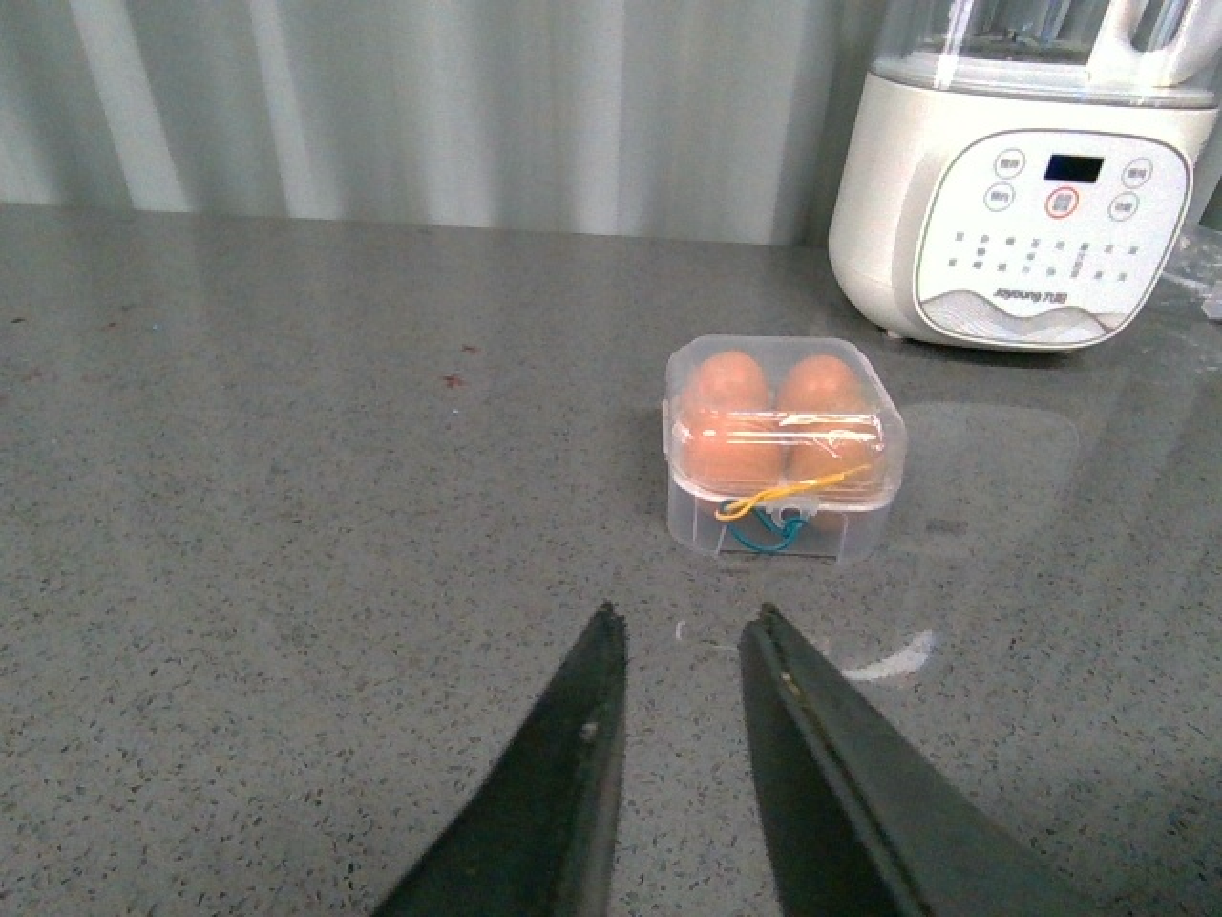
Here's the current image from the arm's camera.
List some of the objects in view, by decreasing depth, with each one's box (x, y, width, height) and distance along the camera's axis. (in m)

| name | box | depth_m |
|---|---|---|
| clear plastic bag | [1151, 225, 71, 96] | 0.646 |
| orange egg | [682, 352, 87, 59] | 0.346 |
| orange egg | [775, 353, 90, 60] | 0.344 |
| orange egg | [676, 411, 109, 84] | 0.310 |
| clear plastic egg container | [663, 336, 244, 226] | 0.307 |
| orange egg | [787, 418, 95, 73] | 0.306 |

